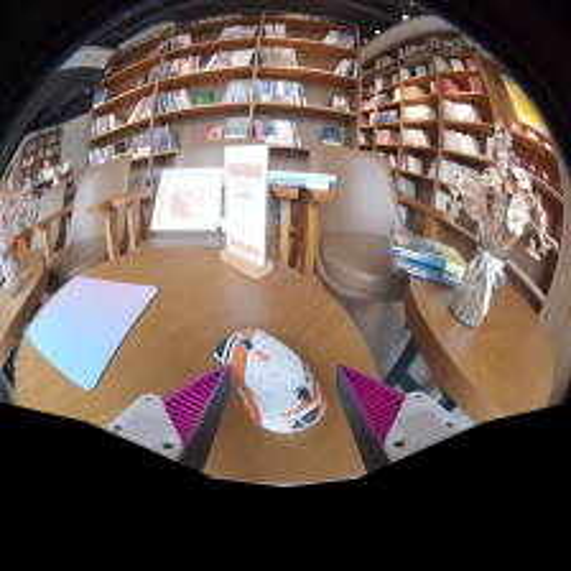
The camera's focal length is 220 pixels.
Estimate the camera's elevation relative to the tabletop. Roughly 0.194 m
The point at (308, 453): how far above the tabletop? Roughly 0.000 m
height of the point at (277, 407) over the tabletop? Roughly 0.031 m
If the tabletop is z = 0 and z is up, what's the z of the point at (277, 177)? Roughly 0.128 m
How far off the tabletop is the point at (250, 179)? Roughly 0.156 m
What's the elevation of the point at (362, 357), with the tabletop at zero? Roughly 0.000 m
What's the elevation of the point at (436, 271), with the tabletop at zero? Roughly 0.023 m
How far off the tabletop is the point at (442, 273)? Roughly 0.022 m
